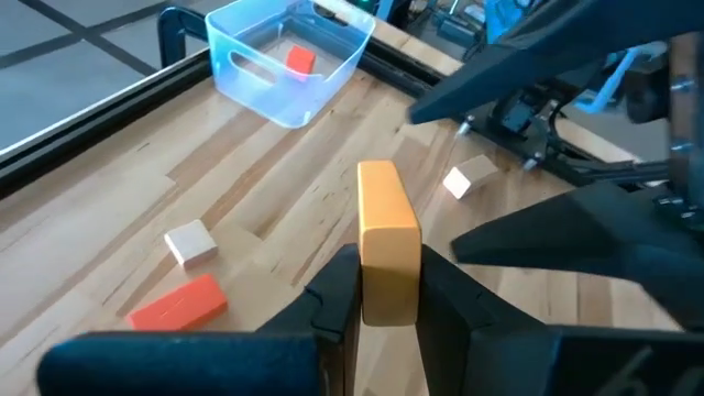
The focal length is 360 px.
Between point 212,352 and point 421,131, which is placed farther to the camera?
point 421,131

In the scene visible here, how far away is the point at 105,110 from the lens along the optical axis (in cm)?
34.0

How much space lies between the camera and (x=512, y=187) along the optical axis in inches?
18.64

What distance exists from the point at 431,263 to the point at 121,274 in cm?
27.1

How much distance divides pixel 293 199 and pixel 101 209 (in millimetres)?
164

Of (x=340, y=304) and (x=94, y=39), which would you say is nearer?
(x=340, y=304)

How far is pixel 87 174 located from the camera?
0.31m

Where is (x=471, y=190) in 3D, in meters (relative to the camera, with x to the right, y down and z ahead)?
(0.144, -0.013, 0.438)

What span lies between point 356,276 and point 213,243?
0.787ft

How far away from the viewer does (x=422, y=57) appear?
0.61m

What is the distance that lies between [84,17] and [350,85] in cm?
199.1

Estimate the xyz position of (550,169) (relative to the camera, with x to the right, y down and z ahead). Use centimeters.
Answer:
(28.6, -4.6, 51.6)

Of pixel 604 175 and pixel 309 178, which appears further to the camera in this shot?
pixel 604 175

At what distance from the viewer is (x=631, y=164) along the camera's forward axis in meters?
0.47

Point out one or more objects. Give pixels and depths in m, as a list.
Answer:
- orange-tan bar [387, 237]: 0.088 m

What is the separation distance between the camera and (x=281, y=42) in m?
0.51

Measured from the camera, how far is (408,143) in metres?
0.47

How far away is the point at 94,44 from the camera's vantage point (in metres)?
1.67
